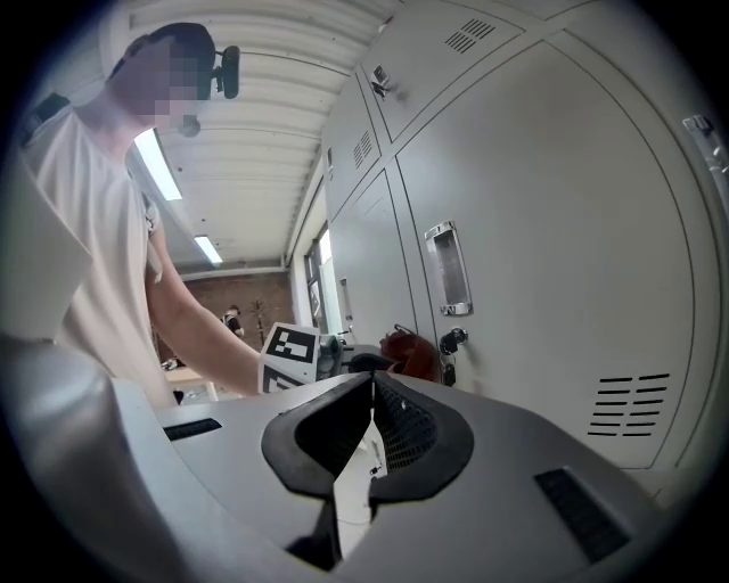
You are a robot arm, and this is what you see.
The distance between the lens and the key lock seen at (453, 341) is 17.0 centimeters.
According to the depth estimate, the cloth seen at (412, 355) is 19.0 centimeters from the camera.
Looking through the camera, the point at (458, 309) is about 18.0 centimeters away.
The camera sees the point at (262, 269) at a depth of 355.1 centimeters.
